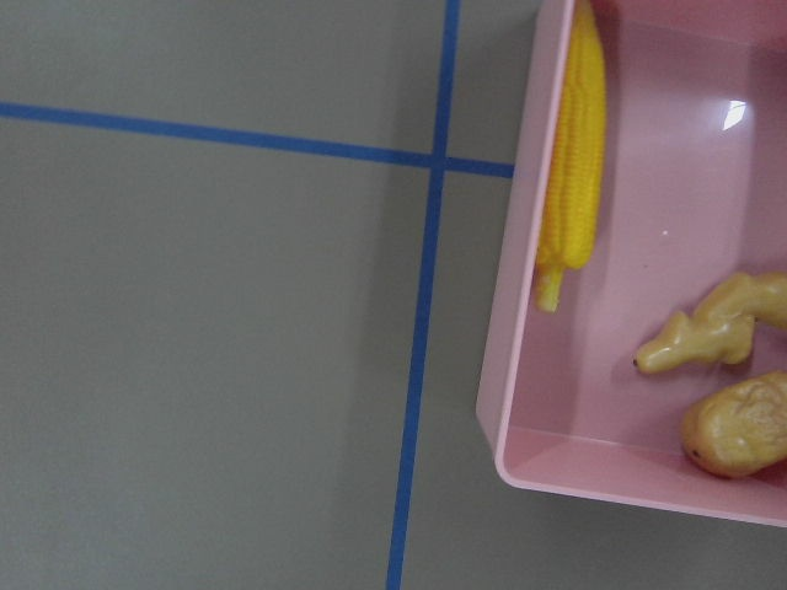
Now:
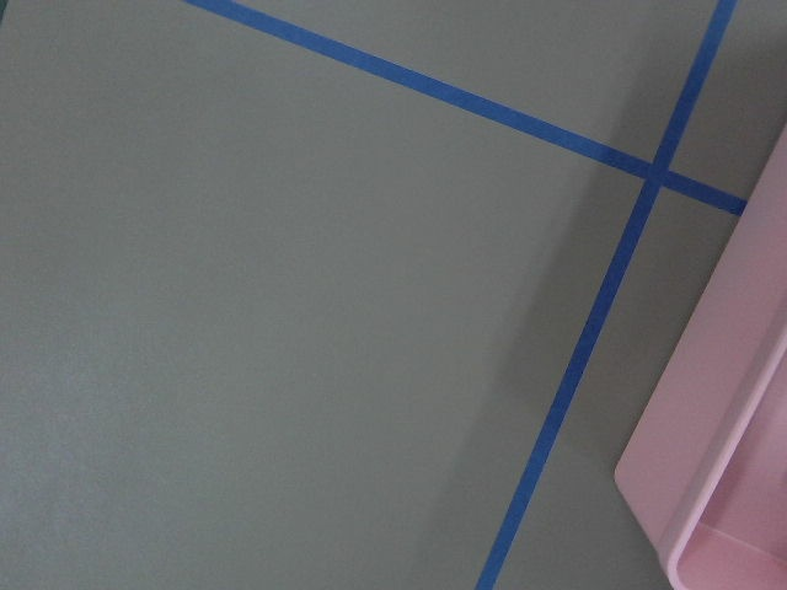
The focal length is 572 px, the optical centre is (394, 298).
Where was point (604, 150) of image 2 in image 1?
[390, 153]
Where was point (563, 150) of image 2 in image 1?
[358, 161]
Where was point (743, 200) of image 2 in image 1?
[511, 165]
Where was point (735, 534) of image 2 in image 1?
[587, 433]
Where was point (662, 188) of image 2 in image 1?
[445, 172]
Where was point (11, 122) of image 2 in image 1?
out of view
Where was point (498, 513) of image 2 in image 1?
[392, 475]
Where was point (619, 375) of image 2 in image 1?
[456, 331]
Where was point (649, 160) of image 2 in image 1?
[429, 152]
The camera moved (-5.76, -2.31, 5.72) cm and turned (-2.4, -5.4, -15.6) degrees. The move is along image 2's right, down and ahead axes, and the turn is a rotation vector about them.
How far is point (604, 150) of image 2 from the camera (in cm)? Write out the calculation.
Same point in image 1: (390, 153)
Lens distortion: small
Corrected for the turn = (390, 153) rotated by (2.4, 5.4, 15.6) degrees = (487, 138)
Parallax in x = 487 - 604 = -117 px
Pixels from centre = 487 - 394 = 93 px
Depth = (focal length × move right - pixels from centre × move ahead) / parallax = (572 × (-5.76) - 93 × 5.72) / (-117) = (-3294.72 - 531.96) / (-117) = -3826.68 / (-117) = 32.7 cm
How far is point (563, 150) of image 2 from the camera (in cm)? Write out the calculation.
Same point in image 1: (358, 161)
Lens distortion: small
Corrected for the turn = (358, 161) rotated by (2.4, 5.4, 15.6) degrees = (453, 138)
Parallax in x = 453 - 563 = -110 px
Pixels from centre = 453 - 394 = 59 px
Depth = (focal length × move right - pixels from centre × move ahead) / parallax = (572 × (-5.76) - 59 × 5.72) / (-110) = (-3294.72 - 337.48) / (-110) = -3632.2 / (-110) = 33.0 cm
